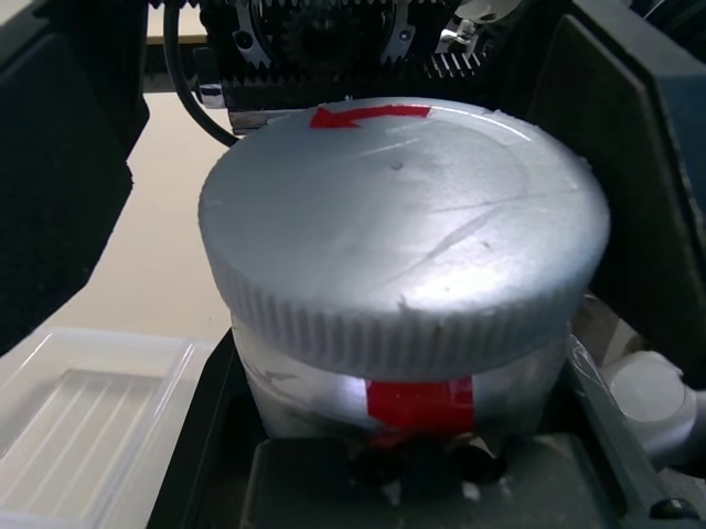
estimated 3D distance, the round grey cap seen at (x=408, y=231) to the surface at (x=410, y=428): 0.027m.
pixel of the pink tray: Not in this picture.
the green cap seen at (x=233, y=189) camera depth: No green cap visible.
